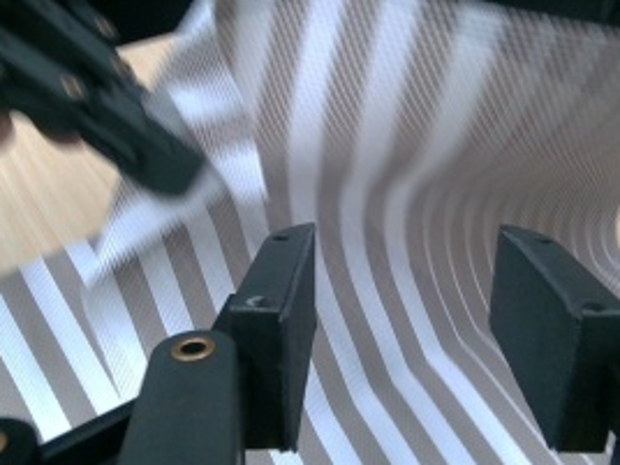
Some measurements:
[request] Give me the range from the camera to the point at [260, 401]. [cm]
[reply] It's about 7.0 centimetres away.
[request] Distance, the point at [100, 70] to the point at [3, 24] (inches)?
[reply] They're about 1.4 inches apart.
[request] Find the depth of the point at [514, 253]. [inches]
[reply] 3.4 inches, roughly.
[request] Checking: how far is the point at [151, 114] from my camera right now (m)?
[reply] I'd estimate 0.183 metres.
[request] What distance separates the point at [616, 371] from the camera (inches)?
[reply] The point at [616, 371] sits about 2.5 inches away.
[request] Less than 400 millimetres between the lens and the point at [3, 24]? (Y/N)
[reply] Y
